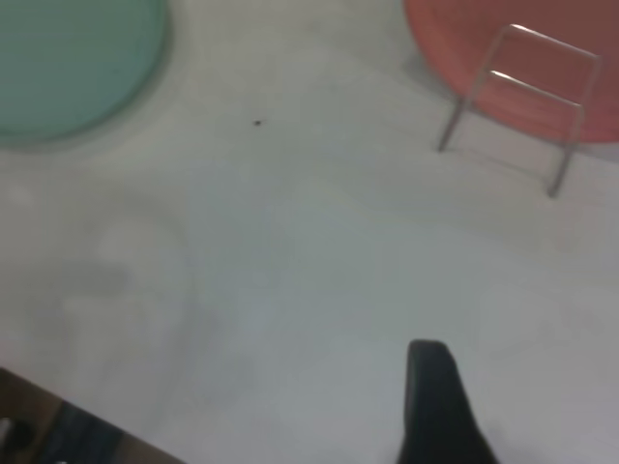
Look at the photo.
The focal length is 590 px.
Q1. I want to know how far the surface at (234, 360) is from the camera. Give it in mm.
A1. It's about 403 millimeters away.

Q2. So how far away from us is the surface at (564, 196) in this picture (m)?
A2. Its depth is about 0.420 meters.

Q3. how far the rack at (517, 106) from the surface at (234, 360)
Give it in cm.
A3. roughly 27.5 centimeters

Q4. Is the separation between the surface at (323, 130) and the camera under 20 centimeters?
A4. No

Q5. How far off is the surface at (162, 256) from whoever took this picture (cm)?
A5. Maybe 43.6 centimeters.

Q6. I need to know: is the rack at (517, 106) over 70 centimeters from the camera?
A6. No

